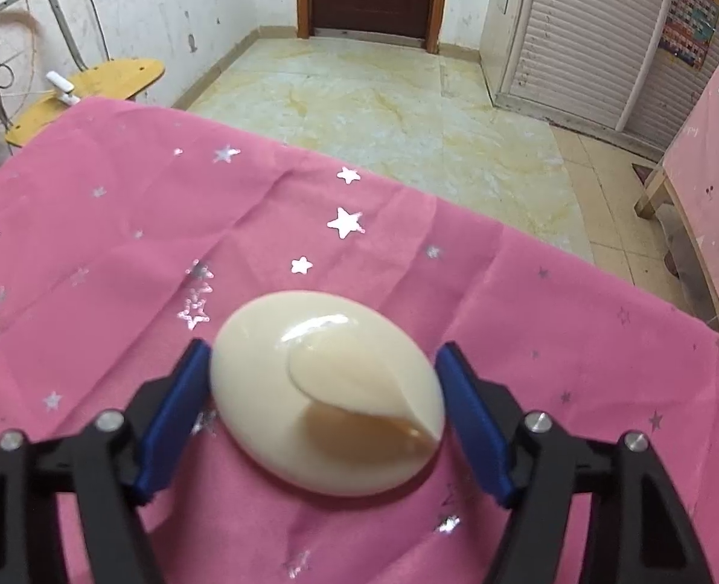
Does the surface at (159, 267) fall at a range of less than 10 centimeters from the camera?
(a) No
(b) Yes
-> (a)
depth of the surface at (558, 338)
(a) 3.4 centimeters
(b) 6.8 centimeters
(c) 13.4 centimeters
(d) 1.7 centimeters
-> (c)
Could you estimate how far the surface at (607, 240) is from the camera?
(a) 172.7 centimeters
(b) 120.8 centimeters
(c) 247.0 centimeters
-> (b)
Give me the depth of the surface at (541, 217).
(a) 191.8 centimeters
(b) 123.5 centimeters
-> (b)
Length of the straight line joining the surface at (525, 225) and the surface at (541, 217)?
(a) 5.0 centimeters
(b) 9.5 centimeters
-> (b)
